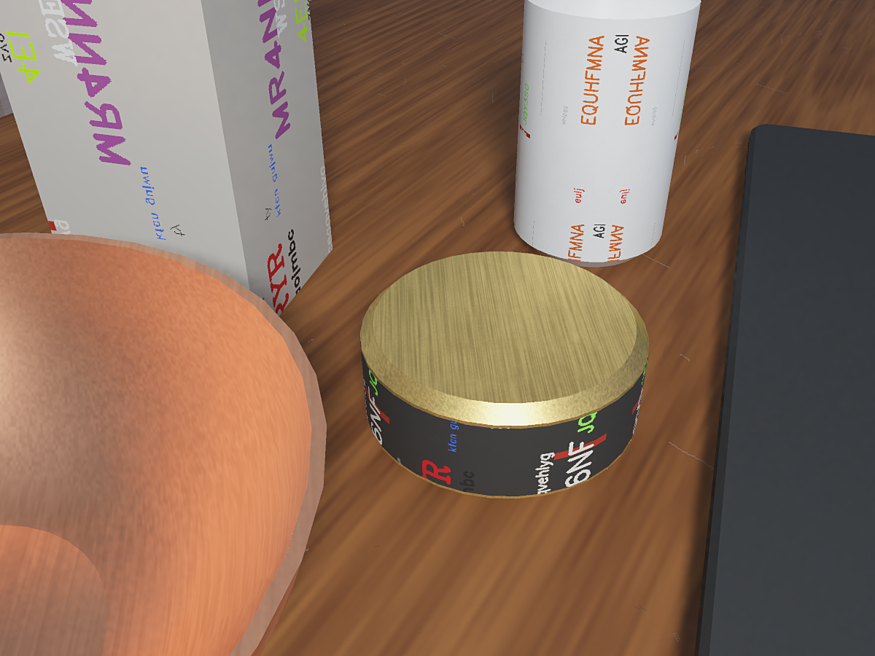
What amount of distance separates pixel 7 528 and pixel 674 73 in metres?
0.253

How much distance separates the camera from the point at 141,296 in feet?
0.751

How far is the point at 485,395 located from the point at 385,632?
63 millimetres

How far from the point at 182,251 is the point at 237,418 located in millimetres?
93

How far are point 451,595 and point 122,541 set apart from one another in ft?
0.283

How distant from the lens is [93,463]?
0.753ft

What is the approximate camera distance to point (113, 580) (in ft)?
0.675

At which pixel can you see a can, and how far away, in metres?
(503, 373), 0.222 metres

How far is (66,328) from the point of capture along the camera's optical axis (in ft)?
0.776

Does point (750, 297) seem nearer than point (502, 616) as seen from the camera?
No

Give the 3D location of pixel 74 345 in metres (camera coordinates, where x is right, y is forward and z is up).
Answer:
(-0.104, 0.236, -0.005)

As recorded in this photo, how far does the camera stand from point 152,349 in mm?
229

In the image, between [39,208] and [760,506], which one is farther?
[39,208]

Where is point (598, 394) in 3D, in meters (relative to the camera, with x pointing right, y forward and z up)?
(0.042, 0.218, -0.018)

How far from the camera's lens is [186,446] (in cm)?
21.9

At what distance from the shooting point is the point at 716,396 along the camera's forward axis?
0.268 m

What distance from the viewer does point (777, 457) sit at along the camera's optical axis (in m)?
0.228

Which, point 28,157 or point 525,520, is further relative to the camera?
point 28,157
